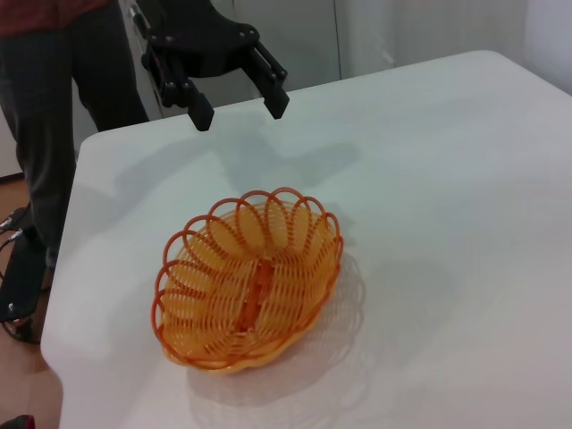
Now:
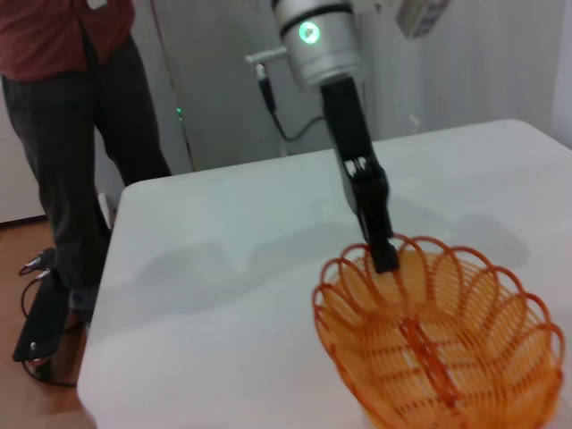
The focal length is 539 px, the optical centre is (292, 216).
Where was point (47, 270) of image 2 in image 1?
[20, 230]
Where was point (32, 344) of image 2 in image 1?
[10, 305]
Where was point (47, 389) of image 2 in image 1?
[29, 348]
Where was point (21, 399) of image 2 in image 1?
[3, 359]
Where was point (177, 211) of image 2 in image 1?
[138, 161]
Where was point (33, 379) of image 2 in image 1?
[14, 340]
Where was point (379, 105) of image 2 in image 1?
[351, 43]
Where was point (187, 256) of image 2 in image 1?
[149, 208]
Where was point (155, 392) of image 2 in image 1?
[119, 349]
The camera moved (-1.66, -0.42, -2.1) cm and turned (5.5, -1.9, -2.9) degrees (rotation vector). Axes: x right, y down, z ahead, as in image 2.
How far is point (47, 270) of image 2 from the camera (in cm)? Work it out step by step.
In image 1: (20, 230)
Lens distortion: small
Without the rotation = (20, 230) rotated by (-5.5, 1.9, 2.9) degrees = (39, 268)
Parallax in x = 39 − 47 = -8 px, too small to triangulate
Depth by eye ≈ 177.8 cm
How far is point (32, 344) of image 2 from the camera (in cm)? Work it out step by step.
In image 1: (10, 305)
Lens distortion: small
Without the rotation = (10, 305) rotated by (-5.5, 1.9, 2.9) degrees = (22, 343)
Parallax in x = 22 − 32 = -10 px
Pixels from centre = 22 − 292 = -270 px
Depth = (focal length × move right − pixels from centre × move ahead) / parallax = (539 × (-1.66) − (-270) × (-2.1)) / (-10) = (-894.74 − 567) / (-10) = -1461.74 / (-10) = 146.2 cm
